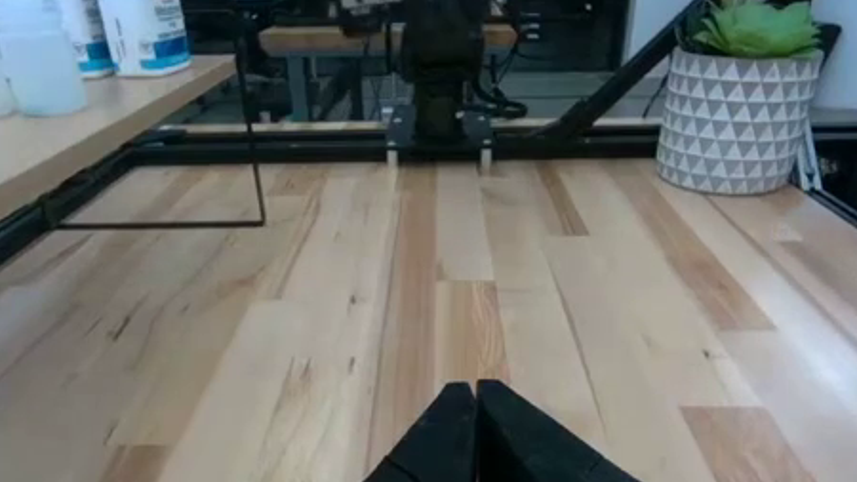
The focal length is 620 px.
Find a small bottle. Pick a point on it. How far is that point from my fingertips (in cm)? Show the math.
Where the fingertips would meet: at (470, 409), depth ~ 11.0 cm
Small bottle: at (19, 2), depth ~ 30.5 cm
Forward = object depth - fingertip depth = 30.5 - 11.0 = 19.5 cm
Right of the fingertips ~ -20.7 cm
Down from the fingertips ~ -16.8 cm
Total distance = sqrt(forward**2 + right**2 + down**2) = sqrt(19.5**2 + (-20.7)**2 + (-16.8)**2) = 33.0 cm
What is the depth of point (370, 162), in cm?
71.6
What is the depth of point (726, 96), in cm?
55.7
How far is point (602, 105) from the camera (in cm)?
69.1
